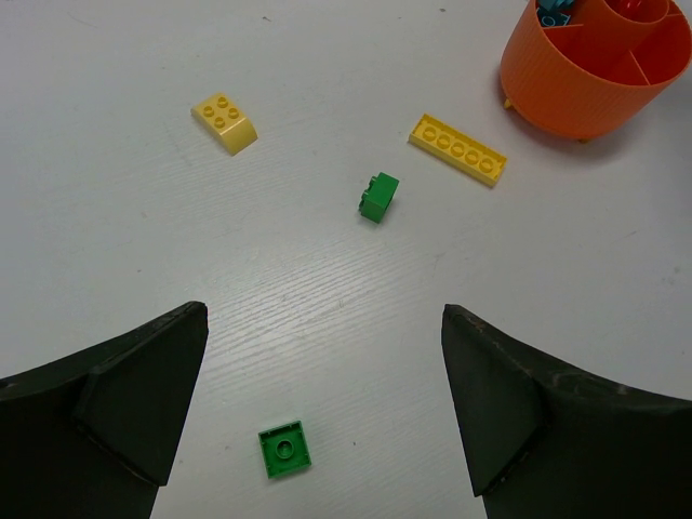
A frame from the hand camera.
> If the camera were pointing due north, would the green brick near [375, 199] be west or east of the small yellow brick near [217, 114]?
east
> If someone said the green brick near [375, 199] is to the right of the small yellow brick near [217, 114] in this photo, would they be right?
yes
